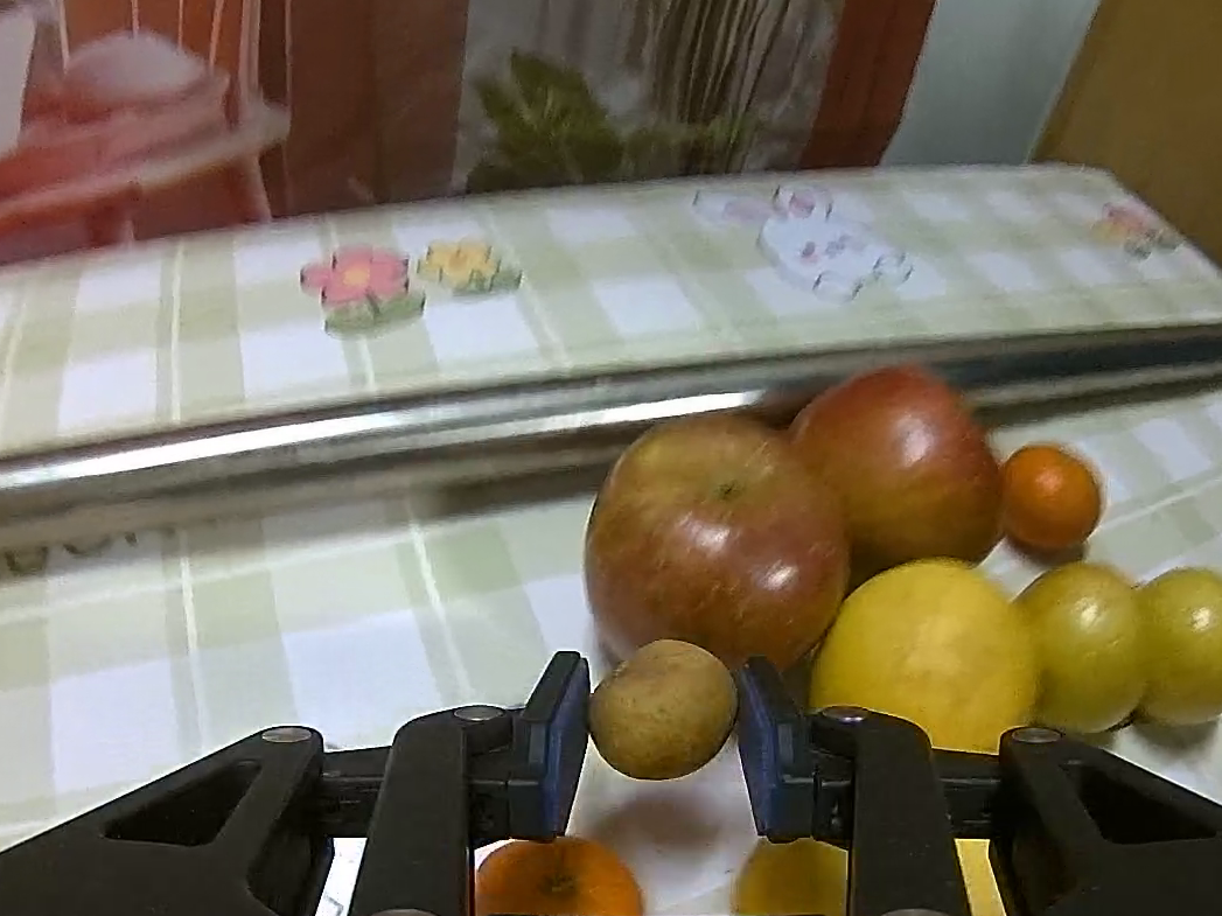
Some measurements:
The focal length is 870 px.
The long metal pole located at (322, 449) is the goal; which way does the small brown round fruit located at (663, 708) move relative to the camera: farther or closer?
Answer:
farther
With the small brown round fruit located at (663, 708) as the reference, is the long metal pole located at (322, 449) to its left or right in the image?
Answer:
left
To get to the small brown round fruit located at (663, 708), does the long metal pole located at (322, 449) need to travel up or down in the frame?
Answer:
down
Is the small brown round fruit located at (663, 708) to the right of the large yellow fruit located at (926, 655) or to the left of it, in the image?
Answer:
left
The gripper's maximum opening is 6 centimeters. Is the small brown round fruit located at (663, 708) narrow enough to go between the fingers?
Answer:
yep
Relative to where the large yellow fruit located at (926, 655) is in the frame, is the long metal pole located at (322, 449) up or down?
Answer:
up
